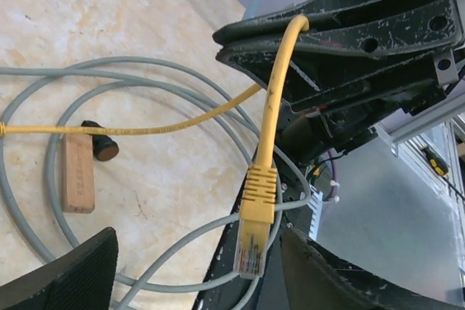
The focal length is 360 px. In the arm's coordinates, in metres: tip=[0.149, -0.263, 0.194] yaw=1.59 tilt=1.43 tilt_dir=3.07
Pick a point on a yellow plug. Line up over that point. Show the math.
Yellow plug: at (260, 180)
Where the gripper would land: (199, 236)
Gap right in the picture ≈ 0.007 m
Gap up in the picture ≈ 0.013 m
Picture right, in the arm's axes = (cos(yaw), sin(yaw)) = (cos(1.59), sin(1.59)) = (-0.019, 1.000)
Picture up, in the arm's axes = (-sin(yaw), cos(yaw)) = (-1.000, -0.019)
Move = gap right · picture right + gap up · picture up = 0.007 · (-0.019, 1.000) + 0.013 · (-1.000, -0.019) = (-0.013, 0.007) m
New position = tip + move = (0.149, -0.263) + (-0.013, 0.007) = (0.136, -0.256) m
Distance to move = √((-0.013)² + 0.007²) = 0.015 m
Lined up before moving (within 0.02 m)? 0.015 < 0.02, so yes
